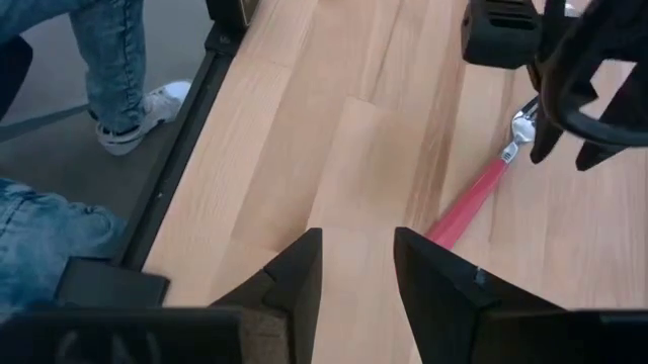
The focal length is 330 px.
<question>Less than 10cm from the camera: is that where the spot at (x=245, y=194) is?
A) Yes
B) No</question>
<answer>B</answer>
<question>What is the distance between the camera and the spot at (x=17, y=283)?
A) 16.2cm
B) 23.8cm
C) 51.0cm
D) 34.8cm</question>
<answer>D</answer>
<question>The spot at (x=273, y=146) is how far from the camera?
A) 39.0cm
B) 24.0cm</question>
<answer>B</answer>
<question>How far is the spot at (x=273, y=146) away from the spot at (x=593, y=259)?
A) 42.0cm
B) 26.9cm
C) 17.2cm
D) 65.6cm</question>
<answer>B</answer>
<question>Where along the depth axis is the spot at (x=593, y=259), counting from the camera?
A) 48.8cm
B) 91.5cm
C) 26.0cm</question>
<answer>C</answer>
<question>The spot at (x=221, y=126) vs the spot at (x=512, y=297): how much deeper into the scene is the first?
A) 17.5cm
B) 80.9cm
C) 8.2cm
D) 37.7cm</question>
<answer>A</answer>
